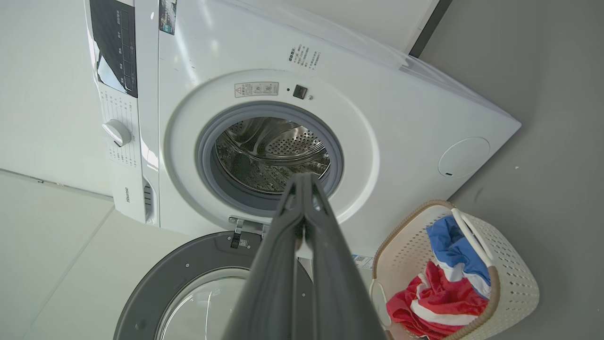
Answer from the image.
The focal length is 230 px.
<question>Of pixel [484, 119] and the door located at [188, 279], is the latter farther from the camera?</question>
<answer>Yes</answer>
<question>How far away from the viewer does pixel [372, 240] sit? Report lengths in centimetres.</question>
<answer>69.9 centimetres from the camera.</answer>
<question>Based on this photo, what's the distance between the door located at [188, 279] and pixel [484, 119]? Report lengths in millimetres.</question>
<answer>Somewhere around 733 millimetres.</answer>
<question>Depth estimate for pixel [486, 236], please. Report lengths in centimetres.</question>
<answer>Roughly 39.9 centimetres from the viewpoint.</answer>
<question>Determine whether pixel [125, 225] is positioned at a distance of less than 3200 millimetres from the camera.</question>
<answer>Yes</answer>
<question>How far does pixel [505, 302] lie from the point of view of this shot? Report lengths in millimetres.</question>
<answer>Its depth is about 335 millimetres.</answer>
